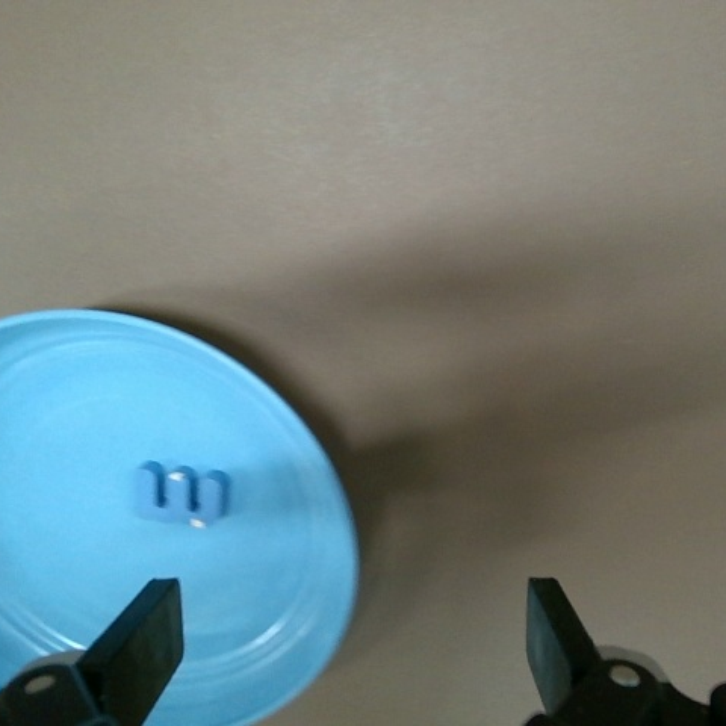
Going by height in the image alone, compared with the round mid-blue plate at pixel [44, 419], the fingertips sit lower.
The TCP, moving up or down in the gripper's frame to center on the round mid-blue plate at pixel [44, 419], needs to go 3 centimetres up.
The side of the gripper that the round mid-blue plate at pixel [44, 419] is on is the left.
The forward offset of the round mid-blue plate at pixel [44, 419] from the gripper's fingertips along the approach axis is 8 centimetres.
